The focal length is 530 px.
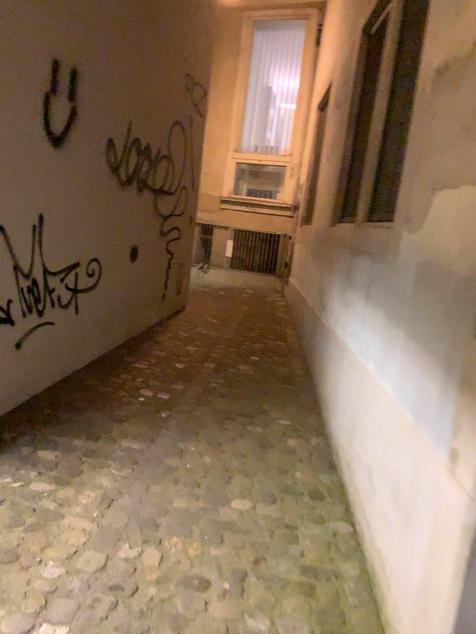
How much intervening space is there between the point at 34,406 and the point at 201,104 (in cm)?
305

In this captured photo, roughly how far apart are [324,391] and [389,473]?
4.71 feet

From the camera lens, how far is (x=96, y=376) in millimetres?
3232

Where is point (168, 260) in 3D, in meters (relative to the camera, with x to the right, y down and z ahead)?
(-0.60, -0.44, 4.59)

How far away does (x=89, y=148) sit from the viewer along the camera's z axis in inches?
117

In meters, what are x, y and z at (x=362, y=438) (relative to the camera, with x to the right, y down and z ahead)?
(0.52, 0.54, 2.19)

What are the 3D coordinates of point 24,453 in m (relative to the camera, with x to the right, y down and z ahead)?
(-0.93, 0.63, 2.31)

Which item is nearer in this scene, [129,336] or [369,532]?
[369,532]

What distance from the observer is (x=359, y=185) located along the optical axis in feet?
10.7

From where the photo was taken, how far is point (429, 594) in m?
1.32

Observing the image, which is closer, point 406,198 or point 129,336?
point 406,198

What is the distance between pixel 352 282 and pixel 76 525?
1805mm

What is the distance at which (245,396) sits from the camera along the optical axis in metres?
3.27

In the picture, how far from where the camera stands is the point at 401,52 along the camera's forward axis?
8.89 ft

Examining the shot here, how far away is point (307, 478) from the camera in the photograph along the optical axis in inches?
94.3

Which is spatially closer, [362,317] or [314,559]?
[314,559]

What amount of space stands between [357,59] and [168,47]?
4.67 ft

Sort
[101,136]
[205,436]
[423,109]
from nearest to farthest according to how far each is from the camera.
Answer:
[423,109], [205,436], [101,136]

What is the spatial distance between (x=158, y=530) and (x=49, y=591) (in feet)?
1.44

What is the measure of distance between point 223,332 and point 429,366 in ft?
10.0

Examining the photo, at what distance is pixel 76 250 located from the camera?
303cm

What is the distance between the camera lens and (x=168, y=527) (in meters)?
1.95

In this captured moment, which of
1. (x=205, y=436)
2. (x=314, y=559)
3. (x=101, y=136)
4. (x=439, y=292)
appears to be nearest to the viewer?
(x=439, y=292)
